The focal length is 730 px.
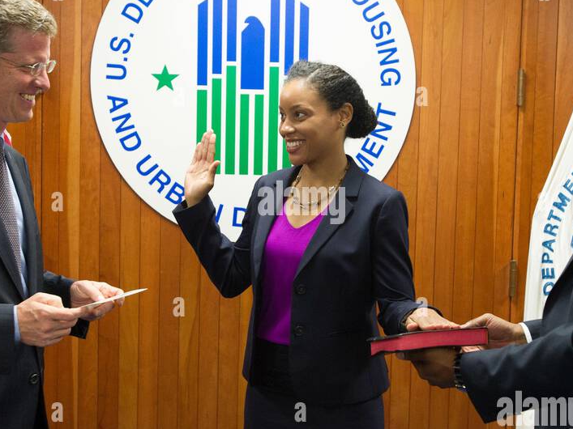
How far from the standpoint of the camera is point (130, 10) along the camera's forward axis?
10.9 feet

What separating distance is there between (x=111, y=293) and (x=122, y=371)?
1.60m

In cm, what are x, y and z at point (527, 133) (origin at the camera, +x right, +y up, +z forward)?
(111, 38, 338)

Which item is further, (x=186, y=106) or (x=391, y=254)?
(x=186, y=106)

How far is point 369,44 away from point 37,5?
183 centimetres

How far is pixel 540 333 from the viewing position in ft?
5.74

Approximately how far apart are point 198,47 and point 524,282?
185cm

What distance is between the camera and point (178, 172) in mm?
3348

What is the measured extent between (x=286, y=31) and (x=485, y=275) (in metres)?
1.45

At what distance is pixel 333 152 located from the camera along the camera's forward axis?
235 centimetres

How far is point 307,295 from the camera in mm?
2150

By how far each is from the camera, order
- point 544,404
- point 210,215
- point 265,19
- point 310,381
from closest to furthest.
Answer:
point 544,404 < point 310,381 < point 210,215 < point 265,19

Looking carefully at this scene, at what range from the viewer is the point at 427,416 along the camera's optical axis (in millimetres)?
3411

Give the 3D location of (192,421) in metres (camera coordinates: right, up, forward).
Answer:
(-0.44, -0.98, 3.43)

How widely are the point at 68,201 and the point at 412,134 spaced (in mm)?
1619

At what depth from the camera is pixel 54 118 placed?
337 centimetres

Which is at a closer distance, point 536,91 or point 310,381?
point 310,381

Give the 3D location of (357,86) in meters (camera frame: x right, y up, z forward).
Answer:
(0.23, 0.42, 2.40)

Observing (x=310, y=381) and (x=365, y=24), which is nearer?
(x=310, y=381)

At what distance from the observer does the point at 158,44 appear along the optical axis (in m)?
3.32

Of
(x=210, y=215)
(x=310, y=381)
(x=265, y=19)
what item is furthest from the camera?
(x=265, y=19)

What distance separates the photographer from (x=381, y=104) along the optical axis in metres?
3.34

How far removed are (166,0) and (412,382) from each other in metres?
2.09
